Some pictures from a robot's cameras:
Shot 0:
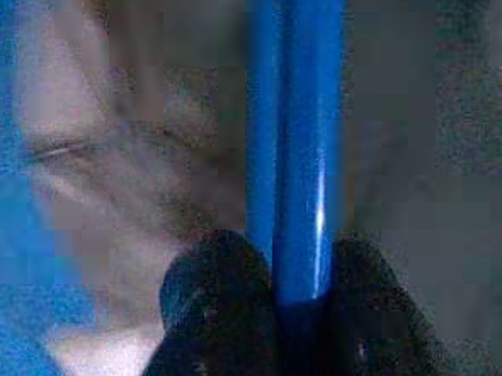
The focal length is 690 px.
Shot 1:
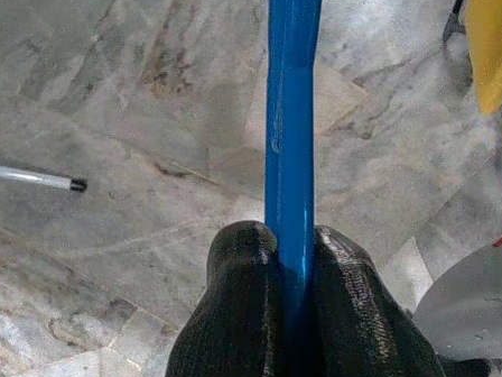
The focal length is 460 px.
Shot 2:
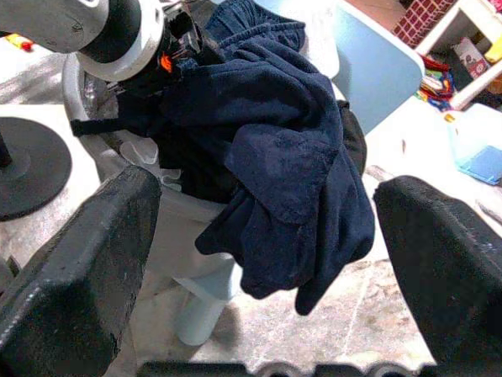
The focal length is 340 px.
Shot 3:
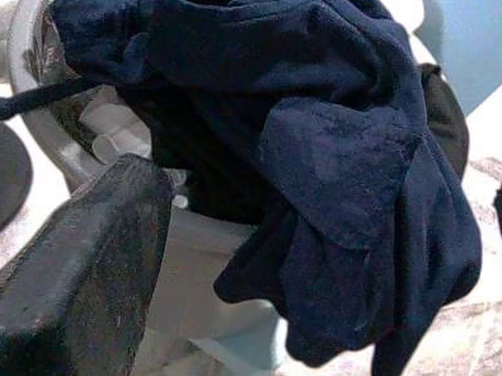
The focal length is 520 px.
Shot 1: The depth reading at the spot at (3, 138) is 106.9 centimetres.
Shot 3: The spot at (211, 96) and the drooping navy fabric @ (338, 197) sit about 9.2 centimetres from each other.
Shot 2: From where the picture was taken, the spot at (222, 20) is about 35.1 centimetres away.
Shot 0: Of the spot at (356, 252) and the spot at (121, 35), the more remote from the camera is the spot at (121, 35).
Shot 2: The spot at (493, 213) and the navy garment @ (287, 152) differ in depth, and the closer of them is the navy garment @ (287, 152).
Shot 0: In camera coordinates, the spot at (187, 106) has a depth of 86.7 centimetres.
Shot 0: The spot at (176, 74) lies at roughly 82.3 centimetres from the camera.
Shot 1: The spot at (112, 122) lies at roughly 108.0 centimetres from the camera.
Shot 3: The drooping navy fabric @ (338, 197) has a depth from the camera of 22.2 centimetres.
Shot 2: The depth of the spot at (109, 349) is 7.3 centimetres.
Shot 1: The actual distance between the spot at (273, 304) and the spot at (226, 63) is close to 116.1 centimetres.
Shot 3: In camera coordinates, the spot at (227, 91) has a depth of 26.2 centimetres.
